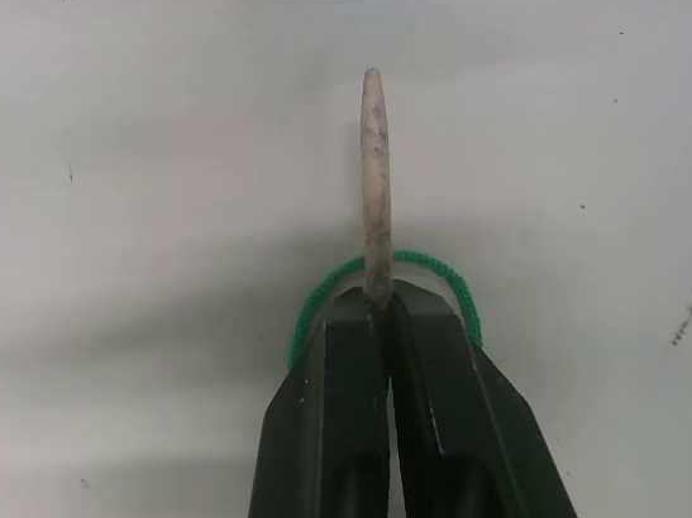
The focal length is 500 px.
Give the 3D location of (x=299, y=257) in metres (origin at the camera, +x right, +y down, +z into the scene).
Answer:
(-0.010, -0.001, 0.111)

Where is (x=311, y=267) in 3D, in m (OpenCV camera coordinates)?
(-0.008, 0.002, 0.110)

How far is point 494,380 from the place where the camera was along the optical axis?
6.8cm

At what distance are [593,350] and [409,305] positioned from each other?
2.07 inches

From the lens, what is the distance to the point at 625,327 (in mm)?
108

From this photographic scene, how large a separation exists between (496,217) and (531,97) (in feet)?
0.096

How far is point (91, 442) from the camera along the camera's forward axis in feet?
0.362

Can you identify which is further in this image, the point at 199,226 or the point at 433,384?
the point at 199,226

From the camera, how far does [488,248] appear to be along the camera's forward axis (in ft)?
0.357

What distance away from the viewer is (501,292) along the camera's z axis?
0.108 metres

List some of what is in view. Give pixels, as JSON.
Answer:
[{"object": "lace", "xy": [375, 181]}]

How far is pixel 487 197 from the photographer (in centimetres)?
11.0

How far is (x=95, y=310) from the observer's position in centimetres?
11.4

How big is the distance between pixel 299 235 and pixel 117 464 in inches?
2.57

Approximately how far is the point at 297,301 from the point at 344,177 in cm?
3.0

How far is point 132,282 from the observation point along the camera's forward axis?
0.375 feet

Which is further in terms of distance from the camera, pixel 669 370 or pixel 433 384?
pixel 669 370
